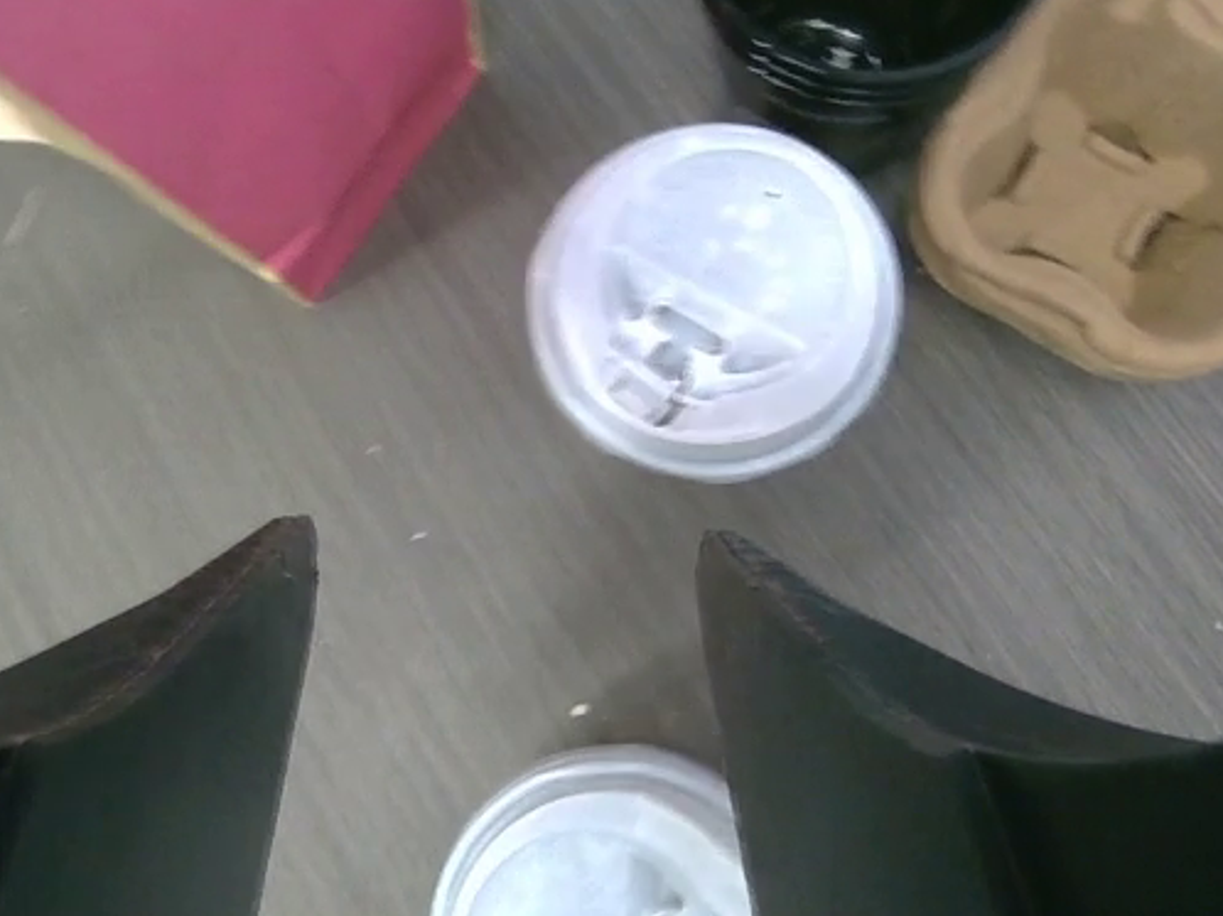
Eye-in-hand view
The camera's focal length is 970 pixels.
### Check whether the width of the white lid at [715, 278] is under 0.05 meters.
no

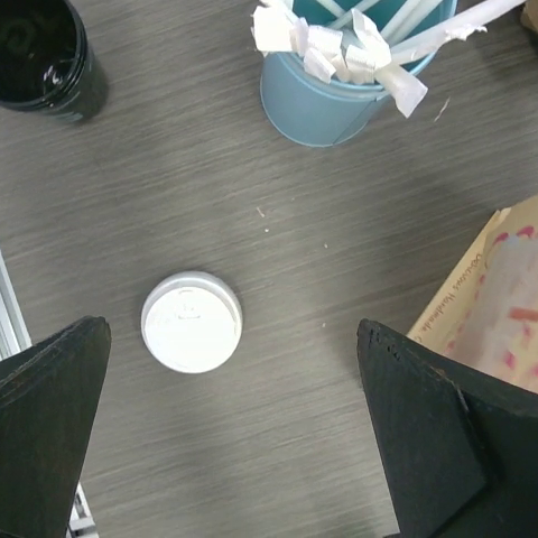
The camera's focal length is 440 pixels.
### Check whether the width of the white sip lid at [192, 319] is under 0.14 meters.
yes

